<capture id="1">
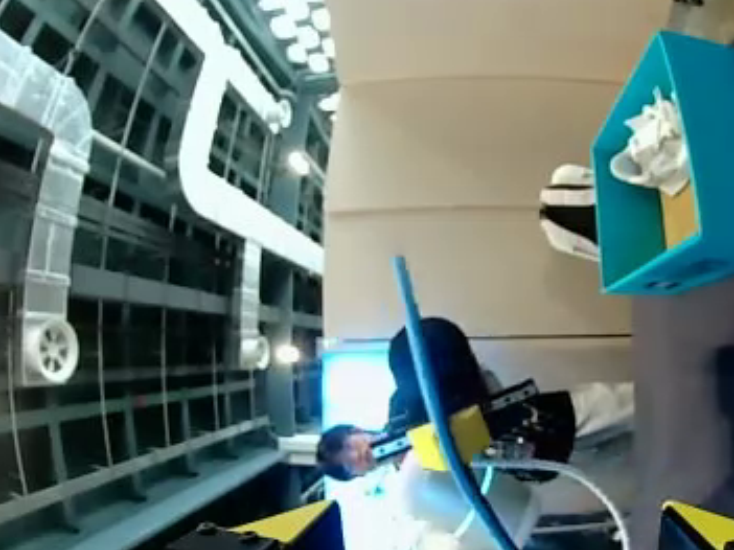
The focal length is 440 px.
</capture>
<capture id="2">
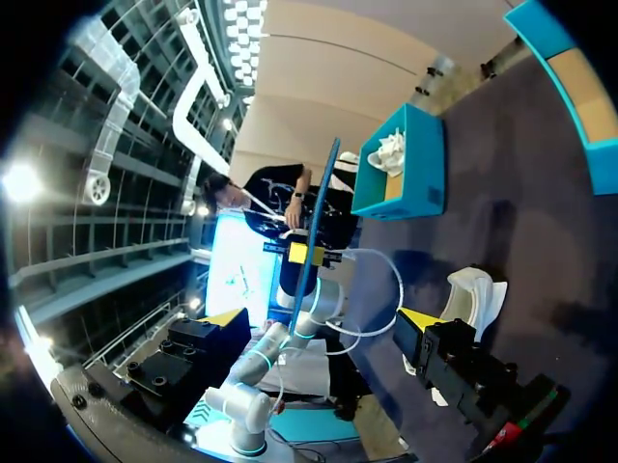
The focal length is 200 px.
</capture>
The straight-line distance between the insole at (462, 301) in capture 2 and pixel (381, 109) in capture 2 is 2.48 m.
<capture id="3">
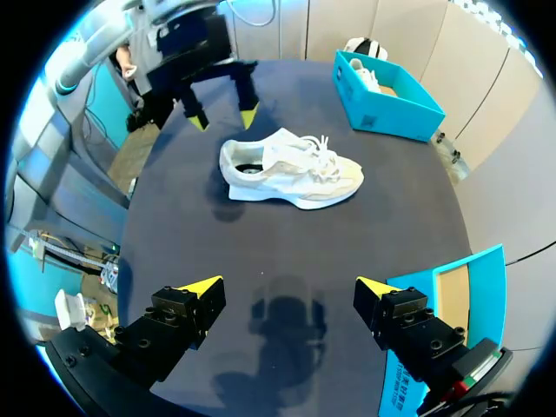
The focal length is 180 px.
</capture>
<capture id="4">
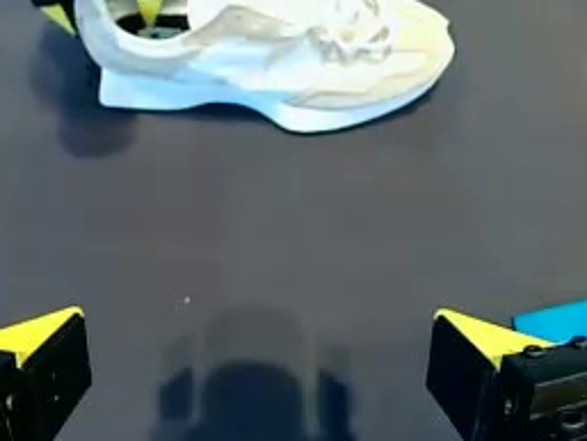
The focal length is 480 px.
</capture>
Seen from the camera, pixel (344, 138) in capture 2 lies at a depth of 2.11 m.
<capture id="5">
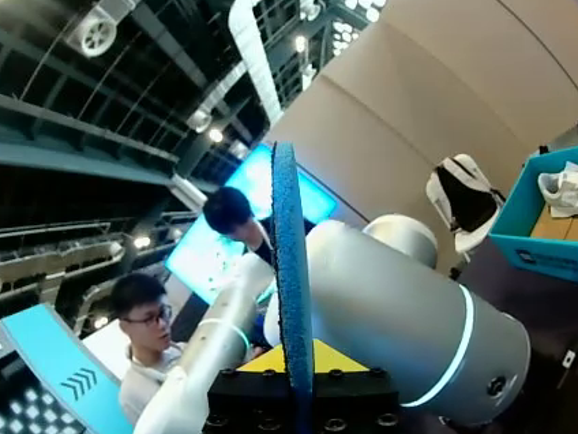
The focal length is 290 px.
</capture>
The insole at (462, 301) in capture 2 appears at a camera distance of 0.30 m.
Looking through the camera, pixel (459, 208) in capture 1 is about 2.14 m away.
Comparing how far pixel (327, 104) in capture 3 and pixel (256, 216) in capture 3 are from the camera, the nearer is pixel (256, 216) in capture 3.
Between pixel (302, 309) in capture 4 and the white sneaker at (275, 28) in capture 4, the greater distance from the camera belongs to pixel (302, 309) in capture 4.
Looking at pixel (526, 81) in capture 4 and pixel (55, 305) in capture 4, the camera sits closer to pixel (55, 305) in capture 4.
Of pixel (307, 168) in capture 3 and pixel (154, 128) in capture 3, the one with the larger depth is pixel (154, 128) in capture 3.
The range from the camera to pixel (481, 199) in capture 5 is 1.47 m.
